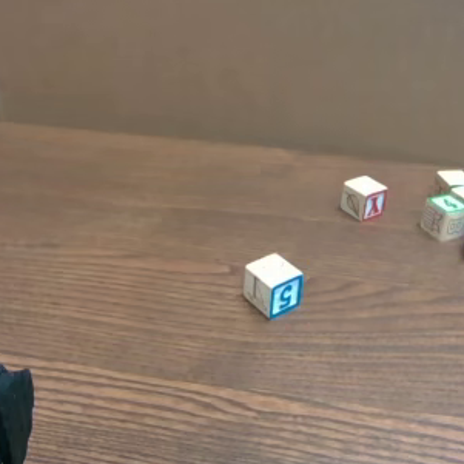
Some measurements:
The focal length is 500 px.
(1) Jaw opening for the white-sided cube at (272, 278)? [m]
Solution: About 0.045 m, judging by the image.
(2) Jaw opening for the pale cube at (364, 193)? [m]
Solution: About 0.042 m, judging by the image.
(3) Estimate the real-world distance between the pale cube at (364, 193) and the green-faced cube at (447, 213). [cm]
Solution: Just about 7.5 cm.
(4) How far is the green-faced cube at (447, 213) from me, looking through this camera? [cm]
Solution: Maybe 44.2 cm.
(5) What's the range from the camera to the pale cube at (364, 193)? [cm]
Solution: 46.7 cm.
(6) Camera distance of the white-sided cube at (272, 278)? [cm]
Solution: It's roughly 34.8 cm from the lens.
